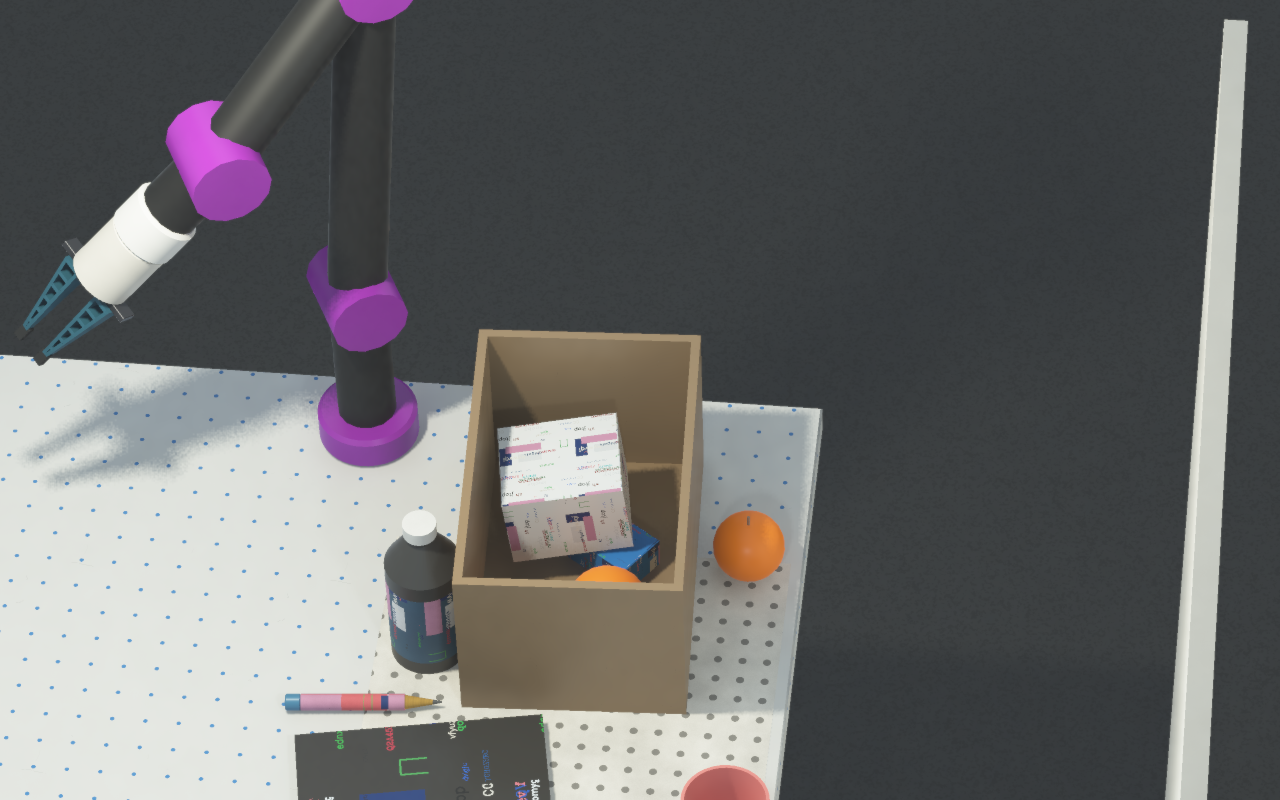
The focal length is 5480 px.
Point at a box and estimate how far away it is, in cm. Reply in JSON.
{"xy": [564, 487], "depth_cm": 488.8}
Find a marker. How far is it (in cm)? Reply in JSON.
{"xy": [354, 702], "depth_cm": 485.7}
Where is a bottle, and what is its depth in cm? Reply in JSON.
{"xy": [421, 596], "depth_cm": 481.3}
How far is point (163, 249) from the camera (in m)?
4.73
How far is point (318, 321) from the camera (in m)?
6.12
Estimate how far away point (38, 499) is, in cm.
504.3
